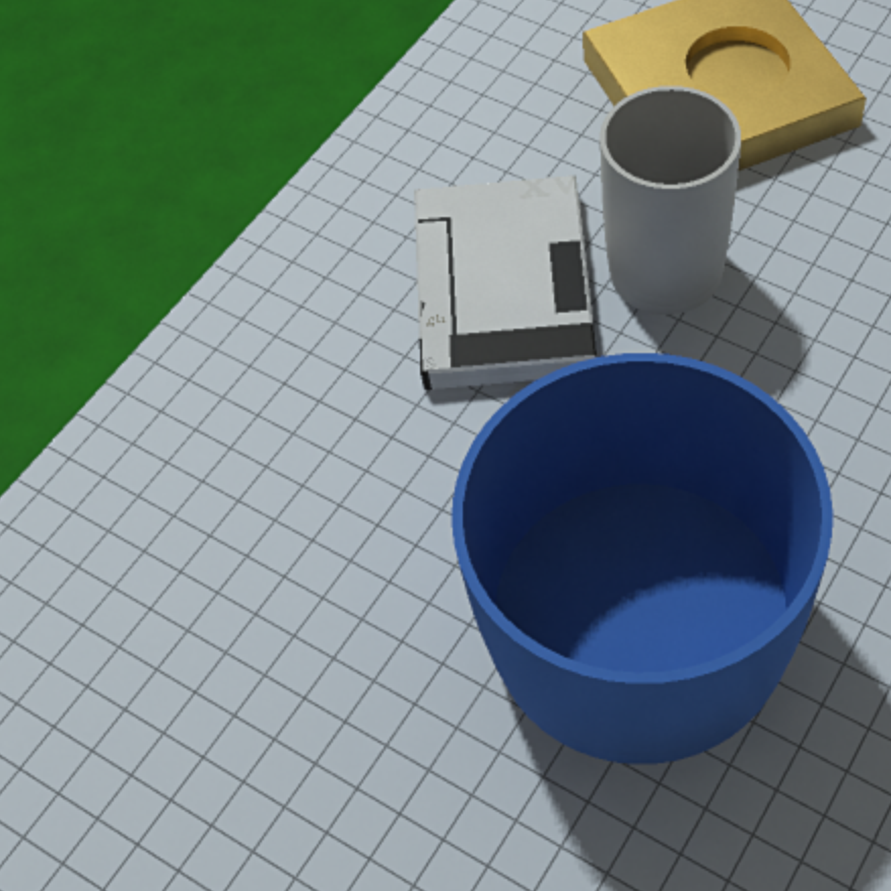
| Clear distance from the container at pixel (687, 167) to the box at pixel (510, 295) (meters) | 0.006 |
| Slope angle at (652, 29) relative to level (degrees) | 0 |
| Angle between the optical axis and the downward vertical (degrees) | 33 |
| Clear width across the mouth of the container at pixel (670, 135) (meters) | 0.032 |
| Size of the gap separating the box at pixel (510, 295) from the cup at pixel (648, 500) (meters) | 0.036 |
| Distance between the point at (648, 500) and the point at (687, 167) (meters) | 0.096 |
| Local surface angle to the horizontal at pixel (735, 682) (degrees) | 89 |
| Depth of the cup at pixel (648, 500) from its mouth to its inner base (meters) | 0.048 |
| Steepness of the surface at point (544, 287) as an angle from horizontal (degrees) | 0 |
